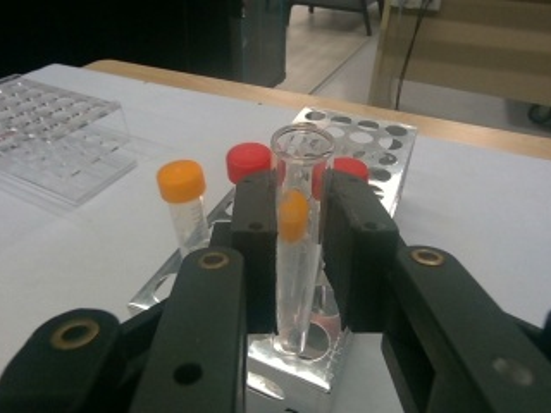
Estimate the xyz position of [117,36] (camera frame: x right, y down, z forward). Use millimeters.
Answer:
(-493, -531, 1158)

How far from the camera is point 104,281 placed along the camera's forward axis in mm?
281

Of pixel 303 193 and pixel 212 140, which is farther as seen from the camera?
pixel 212 140

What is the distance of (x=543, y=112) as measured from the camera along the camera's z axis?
1.975 meters

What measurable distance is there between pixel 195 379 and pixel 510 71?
1.653 metres

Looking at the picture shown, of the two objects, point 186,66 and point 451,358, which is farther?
point 186,66

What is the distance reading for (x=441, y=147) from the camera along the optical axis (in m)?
0.437

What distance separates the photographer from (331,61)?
2.745 metres

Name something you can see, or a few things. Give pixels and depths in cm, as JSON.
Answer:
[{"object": "perforated metal tube rack", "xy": [376, 138], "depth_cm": 30.2}]

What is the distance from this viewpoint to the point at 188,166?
0.560 ft

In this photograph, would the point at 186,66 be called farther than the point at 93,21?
Yes

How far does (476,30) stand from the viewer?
132.5cm

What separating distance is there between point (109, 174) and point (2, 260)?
12.5 cm

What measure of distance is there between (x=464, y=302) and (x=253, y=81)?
1947 millimetres

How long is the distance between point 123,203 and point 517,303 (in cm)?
33.7

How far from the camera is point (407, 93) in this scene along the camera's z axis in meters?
2.252

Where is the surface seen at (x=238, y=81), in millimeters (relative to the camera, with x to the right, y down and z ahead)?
(-170, -573, 1713)

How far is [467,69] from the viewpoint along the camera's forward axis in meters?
1.414
